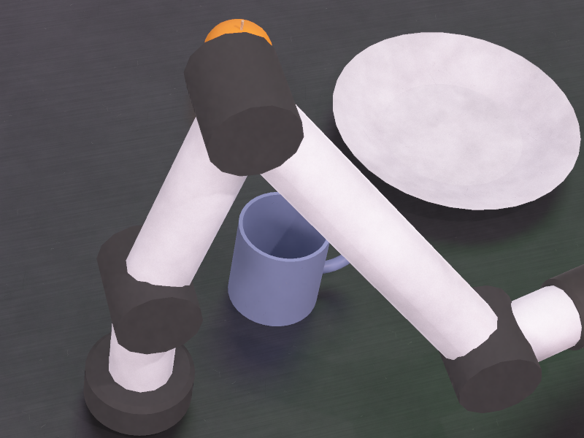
Please tell me the depth of point (203, 338) as seen from the camera.
1.31 meters
Tell me if the plate at pixel (456, 120) is beyond 1.1 meters from the camera. Return a boolean.
true
Range to the mug at pixel (273, 278)?
1.29 meters
What depth does the camera see point (154, 436) at?
1.25 meters
Give me the range from the camera to point (209, 260).
1.37 meters
What depth does the camera see point (133, 380) at?
1.22 meters
Tell me the distance from the viewpoint to point (432, 433).
1.28 meters
distance camera point (421, 432)
1.28 meters
